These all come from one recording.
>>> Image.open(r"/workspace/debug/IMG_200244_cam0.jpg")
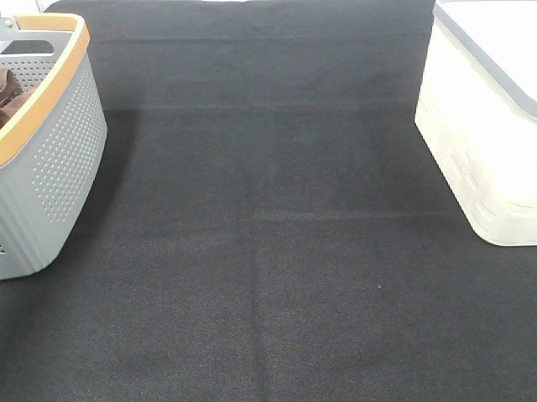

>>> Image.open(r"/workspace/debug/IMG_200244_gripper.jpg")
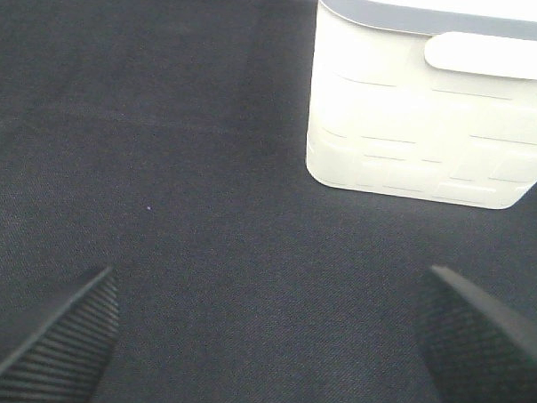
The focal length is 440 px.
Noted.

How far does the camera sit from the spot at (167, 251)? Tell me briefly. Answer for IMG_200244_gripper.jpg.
Approximately 40.3 centimeters.
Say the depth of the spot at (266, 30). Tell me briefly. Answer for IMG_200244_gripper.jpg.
Estimated at 61.7 centimeters.
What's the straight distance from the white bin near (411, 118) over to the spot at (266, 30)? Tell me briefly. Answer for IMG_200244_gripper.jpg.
About 33.9 centimeters, straight-line.
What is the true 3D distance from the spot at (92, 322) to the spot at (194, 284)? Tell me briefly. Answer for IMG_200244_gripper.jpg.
The distance is about 28.7 centimeters.
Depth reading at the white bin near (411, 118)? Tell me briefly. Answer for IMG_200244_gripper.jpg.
Roughly 35.0 centimeters.
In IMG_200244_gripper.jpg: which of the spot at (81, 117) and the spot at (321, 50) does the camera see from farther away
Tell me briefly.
Farther: the spot at (81, 117)
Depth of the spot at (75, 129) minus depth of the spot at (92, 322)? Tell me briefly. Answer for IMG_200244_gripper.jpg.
Around 38.4 centimeters, I think.
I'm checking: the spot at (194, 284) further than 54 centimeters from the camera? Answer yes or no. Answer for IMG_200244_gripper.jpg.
No.
